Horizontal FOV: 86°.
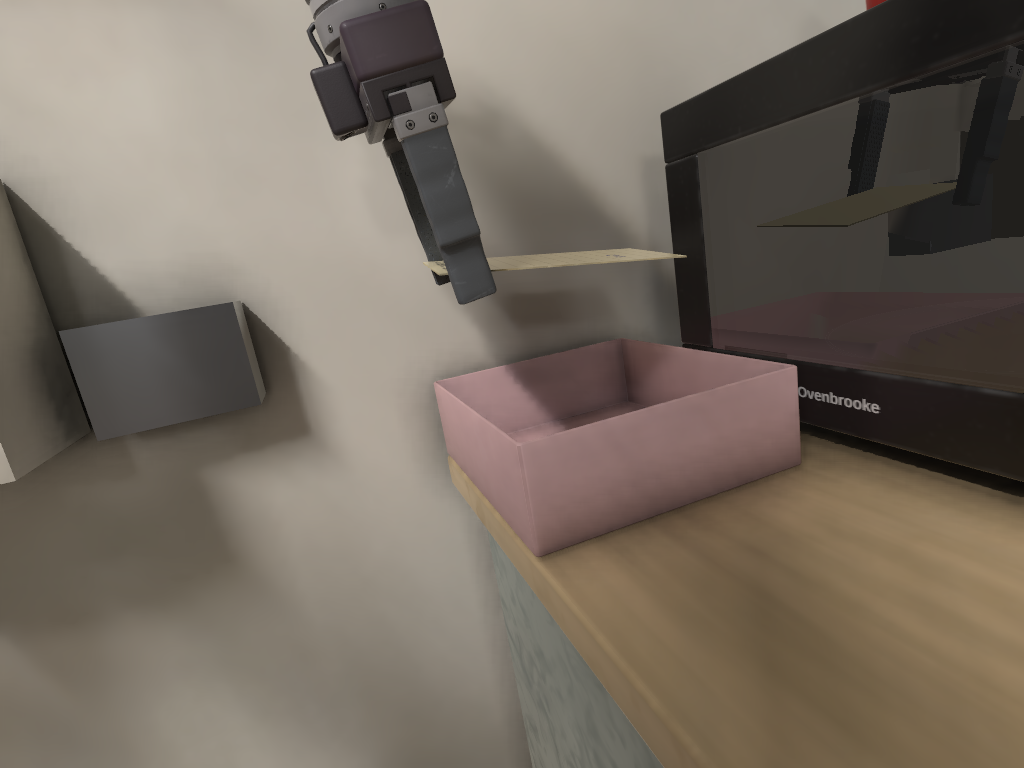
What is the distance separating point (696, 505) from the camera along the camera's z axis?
345 mm

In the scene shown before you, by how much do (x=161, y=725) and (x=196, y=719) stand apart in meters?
0.027

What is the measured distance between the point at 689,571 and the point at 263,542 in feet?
1.247

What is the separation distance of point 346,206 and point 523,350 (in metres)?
0.209

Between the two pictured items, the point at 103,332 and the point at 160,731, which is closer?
the point at 103,332

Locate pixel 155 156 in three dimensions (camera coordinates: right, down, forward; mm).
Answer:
(-272, -173, 418)

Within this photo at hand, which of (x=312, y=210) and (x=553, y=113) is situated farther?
(x=553, y=113)

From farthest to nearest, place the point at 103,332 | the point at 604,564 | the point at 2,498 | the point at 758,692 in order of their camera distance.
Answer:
the point at 2,498
the point at 103,332
the point at 604,564
the point at 758,692

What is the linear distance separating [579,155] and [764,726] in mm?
486

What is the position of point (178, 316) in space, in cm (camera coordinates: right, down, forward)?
(-24.1, -4.9, 39.7)

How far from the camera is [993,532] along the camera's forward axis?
0.888ft

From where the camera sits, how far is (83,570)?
1.464 feet

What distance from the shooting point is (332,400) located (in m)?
0.492

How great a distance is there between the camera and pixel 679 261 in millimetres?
499

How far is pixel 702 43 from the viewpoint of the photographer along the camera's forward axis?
0.561 meters

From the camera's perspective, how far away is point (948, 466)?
34.0 cm

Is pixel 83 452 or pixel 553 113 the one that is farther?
pixel 553 113

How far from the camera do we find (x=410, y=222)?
49.0 cm

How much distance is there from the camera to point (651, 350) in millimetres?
512

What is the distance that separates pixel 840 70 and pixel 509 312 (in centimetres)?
31.1

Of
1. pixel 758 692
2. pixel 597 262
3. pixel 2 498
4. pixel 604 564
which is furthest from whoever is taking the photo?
pixel 2 498

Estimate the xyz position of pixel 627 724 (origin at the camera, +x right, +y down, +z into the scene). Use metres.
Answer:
(0.061, 0.180, 0.291)

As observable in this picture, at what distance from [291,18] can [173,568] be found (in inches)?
18.21
